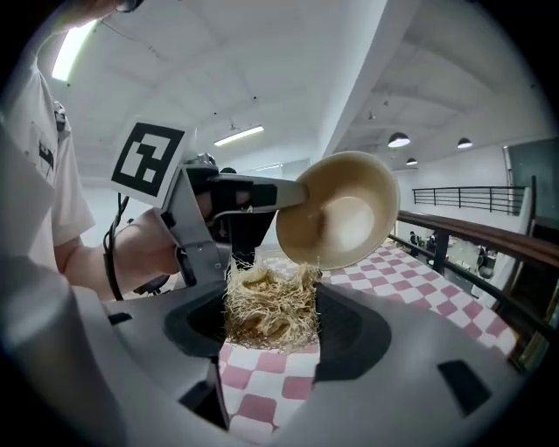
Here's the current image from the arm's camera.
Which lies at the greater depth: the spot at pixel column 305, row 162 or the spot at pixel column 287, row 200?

The spot at pixel column 305, row 162

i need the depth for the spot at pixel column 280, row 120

Approximately 3116 millimetres

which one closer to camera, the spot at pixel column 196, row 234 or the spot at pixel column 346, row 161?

The spot at pixel column 196, row 234

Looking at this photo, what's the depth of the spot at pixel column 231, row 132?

Approximately 3299 millimetres

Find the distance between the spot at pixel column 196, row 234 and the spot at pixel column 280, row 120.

Approximately 4186 millimetres

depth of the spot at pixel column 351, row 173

Approximately 123 millimetres

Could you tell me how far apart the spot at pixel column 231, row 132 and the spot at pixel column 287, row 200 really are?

Approximately 4379 millimetres

